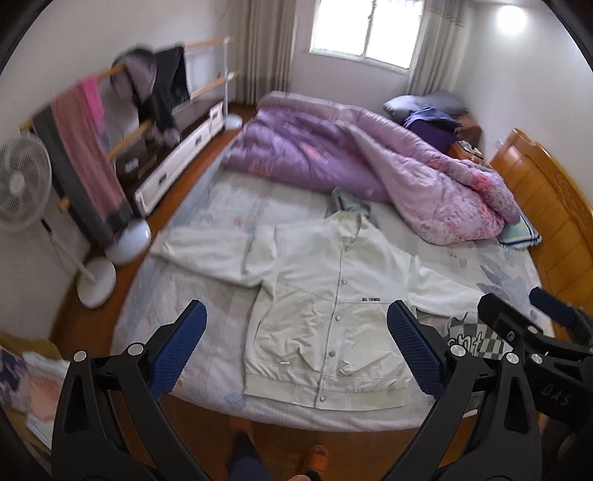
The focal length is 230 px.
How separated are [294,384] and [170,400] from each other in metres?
0.687

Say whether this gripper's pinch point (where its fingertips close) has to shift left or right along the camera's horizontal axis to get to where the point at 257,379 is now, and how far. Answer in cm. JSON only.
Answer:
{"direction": "left", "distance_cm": 9.4}

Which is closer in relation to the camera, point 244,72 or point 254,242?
point 254,242

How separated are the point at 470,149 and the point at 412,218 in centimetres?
169.7

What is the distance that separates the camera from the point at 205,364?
48.6 centimetres

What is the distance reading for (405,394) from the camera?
18.41 inches

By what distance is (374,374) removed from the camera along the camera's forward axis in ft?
1.634

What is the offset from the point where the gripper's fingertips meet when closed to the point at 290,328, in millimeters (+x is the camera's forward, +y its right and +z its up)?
(447, -13, -208)

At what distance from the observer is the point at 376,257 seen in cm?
75.2

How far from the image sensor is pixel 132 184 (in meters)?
1.142

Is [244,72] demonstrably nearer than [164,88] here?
No

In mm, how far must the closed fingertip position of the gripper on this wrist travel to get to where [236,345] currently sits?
500

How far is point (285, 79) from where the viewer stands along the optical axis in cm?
248.2

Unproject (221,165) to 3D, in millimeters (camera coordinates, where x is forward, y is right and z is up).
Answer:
(989, -346, 342)

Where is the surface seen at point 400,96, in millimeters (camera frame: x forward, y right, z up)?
(2317, 1373, 1862)

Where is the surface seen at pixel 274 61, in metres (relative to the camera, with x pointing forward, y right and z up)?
(2.302, -0.277, 2.311)

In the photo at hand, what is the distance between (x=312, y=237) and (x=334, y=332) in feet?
1.085

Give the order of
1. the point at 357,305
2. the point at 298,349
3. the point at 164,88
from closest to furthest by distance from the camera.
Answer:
the point at 298,349
the point at 357,305
the point at 164,88

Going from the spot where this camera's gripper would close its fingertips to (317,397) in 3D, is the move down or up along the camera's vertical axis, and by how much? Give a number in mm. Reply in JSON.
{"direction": "down", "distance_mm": 366}

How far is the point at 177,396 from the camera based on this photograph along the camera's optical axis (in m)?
0.424

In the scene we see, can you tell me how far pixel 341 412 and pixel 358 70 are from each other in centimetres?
329.6

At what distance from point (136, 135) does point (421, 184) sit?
160.1 centimetres

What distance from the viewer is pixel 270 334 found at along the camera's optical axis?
561 mm

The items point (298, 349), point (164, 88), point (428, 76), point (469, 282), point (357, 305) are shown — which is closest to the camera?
point (298, 349)

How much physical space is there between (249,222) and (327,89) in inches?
105.03

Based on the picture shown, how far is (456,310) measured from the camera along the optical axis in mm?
638

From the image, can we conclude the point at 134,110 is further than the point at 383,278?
Yes
